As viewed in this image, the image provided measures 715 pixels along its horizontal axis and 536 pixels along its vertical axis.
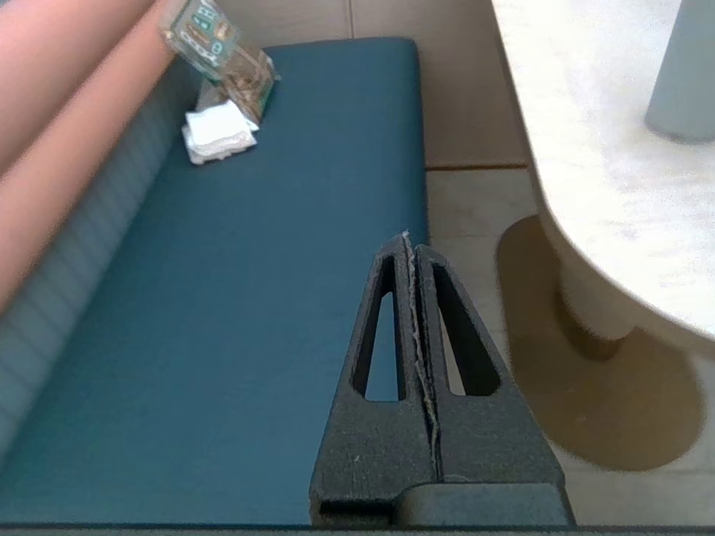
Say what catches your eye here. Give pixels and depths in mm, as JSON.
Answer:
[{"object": "cup", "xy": [711, 66], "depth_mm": 349}]

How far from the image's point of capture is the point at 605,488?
0.934 m

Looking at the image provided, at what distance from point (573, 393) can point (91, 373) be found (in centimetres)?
92.4

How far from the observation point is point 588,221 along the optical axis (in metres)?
0.340

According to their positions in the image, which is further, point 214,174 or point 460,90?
point 460,90

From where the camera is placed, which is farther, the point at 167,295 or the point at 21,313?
the point at 167,295

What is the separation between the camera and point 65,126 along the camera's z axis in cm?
64.8

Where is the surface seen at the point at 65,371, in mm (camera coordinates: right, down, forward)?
(-397, 141, 655)

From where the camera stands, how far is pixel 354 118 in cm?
101.9

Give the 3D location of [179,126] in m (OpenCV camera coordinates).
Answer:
(-0.381, -0.305, 1.043)

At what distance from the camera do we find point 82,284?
0.726m

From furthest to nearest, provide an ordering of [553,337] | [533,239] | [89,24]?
[533,239] → [553,337] → [89,24]

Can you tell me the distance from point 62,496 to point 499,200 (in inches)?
51.96

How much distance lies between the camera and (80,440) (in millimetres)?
585

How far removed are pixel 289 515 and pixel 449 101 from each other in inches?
50.97

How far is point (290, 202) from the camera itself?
85.2cm

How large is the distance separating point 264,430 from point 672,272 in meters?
0.451

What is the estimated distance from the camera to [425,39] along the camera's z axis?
1346mm
